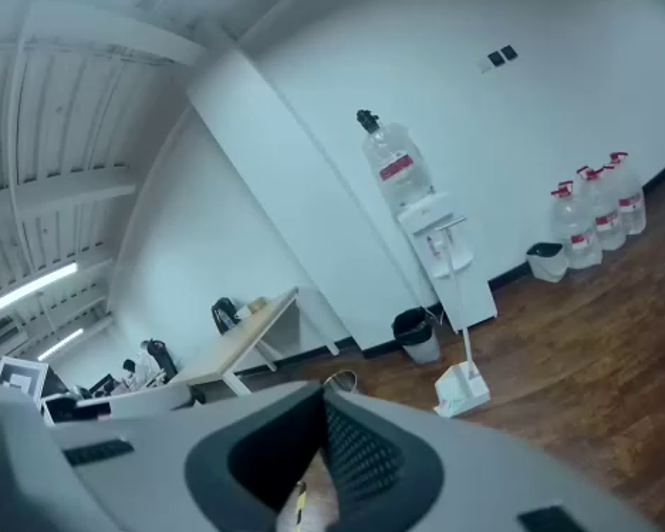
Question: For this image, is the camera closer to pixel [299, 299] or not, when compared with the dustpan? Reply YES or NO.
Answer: NO.

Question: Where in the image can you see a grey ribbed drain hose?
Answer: Grey ribbed drain hose not found.

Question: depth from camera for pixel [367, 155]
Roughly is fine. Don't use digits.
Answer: One hundred nineteen centimetres.

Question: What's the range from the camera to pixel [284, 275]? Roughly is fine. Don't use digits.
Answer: One hundred eighty-seven centimetres.

